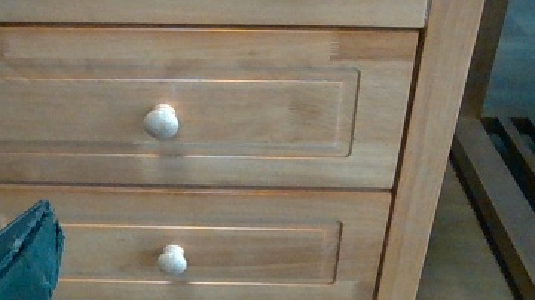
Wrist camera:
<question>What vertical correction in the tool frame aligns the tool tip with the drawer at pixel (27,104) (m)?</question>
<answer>down 0.170 m</answer>
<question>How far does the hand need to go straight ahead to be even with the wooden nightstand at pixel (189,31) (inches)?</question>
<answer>about 12.0 in</answer>
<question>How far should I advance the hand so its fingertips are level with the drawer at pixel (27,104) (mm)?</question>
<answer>about 304 mm</answer>
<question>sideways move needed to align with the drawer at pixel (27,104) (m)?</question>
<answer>left 0.170 m</answer>
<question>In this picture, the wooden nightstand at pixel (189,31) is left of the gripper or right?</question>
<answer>left</answer>
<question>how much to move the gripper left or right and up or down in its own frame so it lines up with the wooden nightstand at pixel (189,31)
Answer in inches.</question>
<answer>left 1.7 in; down 4.3 in</answer>
